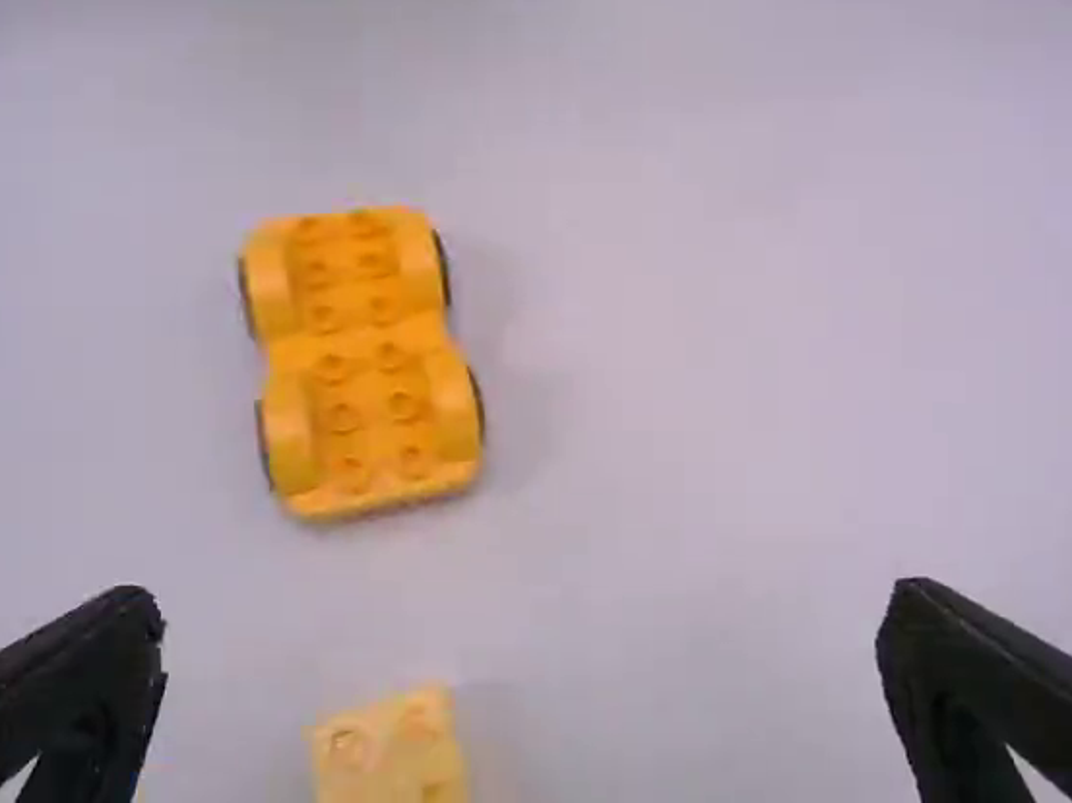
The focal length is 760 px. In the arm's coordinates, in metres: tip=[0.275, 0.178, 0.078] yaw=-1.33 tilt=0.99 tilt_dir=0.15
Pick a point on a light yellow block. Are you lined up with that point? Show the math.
Light yellow block: at (392, 751)
Spot straight below the gripper: (464, 709)
Offset right in the picture ≈ -0.017 m
Offset up in the picture ≈ -0.010 m
Picture right, in the arm's axes = (cos(yaw), sin(yaw)) = (cos(-1.33), sin(-1.33)) = (0.238, -0.971)
Picture up, in the arm's axes = (-sin(yaw), cos(yaw)) = (0.971, 0.238)
Move = offset right × picture right + offset up × picture up = -0.017 × (0.238, -0.971) + (-0.010) × (0.971, 0.238) = (-0.014, 0.014) m
Goal = tip + move = (0.275, 0.178) + (-0.014, 0.014) = (0.261, 0.192) m
Length of the move = √((-0.014)² + 0.014²) = 0.01980 m
Lined up (within 0.02 m)? 0.01980 < 0.02, so yes
